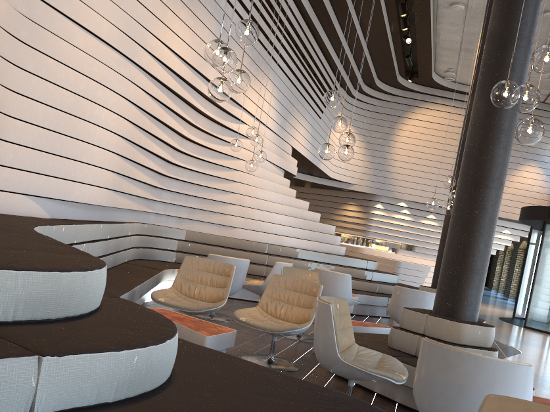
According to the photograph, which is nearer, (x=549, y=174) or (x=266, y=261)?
(x=266, y=261)

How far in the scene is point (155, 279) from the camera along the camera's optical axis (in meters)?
6.91

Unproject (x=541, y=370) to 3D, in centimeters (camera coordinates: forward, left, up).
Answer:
(723, -342, -211)

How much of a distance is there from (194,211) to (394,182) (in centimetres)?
927

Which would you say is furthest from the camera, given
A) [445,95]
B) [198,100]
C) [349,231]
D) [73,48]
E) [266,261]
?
[349,231]

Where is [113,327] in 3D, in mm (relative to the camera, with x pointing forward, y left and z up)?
(1986, 559, -419)

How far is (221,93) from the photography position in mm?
3949

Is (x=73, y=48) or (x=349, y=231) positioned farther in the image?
(x=349, y=231)

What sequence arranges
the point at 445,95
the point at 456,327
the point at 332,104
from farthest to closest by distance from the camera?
the point at 445,95 → the point at 332,104 → the point at 456,327

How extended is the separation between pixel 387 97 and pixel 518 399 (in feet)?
51.7

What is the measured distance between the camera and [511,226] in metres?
17.7

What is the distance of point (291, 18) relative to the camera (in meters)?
10.6

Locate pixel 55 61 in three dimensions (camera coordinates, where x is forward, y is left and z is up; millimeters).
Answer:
(4683, 1716, 1126)

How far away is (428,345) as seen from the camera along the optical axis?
2.87m

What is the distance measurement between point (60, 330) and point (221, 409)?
572 millimetres

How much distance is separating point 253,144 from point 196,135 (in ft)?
3.32

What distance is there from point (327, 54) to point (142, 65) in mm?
7988

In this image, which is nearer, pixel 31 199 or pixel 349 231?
pixel 31 199

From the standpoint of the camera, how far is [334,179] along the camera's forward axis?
660 inches

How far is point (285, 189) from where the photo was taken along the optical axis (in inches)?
424

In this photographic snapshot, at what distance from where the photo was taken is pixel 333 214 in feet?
60.5

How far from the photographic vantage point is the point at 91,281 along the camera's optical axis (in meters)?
2.06

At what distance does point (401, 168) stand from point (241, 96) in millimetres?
9275
